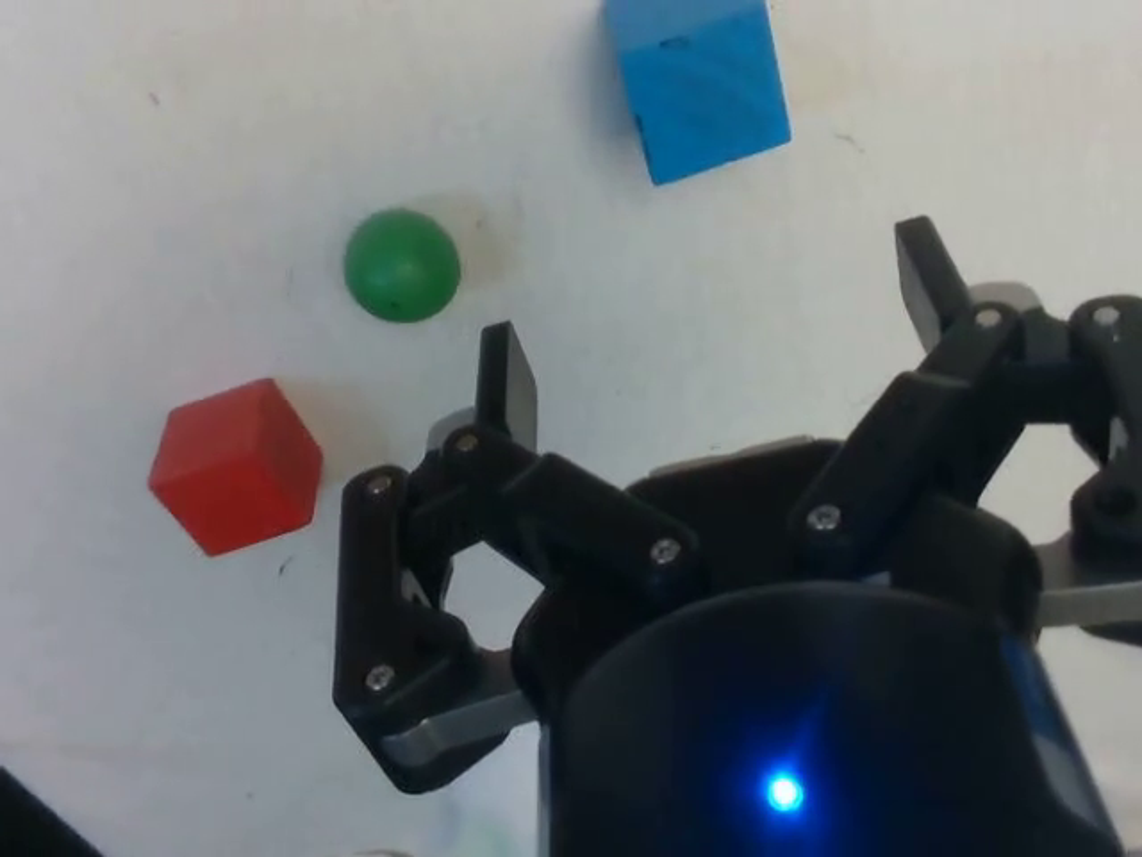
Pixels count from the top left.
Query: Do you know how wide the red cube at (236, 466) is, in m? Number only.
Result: 0.073
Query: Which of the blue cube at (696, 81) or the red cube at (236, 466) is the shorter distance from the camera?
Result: blue cube
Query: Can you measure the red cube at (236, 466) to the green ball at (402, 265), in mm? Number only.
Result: 113
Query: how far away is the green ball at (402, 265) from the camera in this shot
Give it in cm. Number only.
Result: 40.2
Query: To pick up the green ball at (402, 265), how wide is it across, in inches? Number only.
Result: 1.7
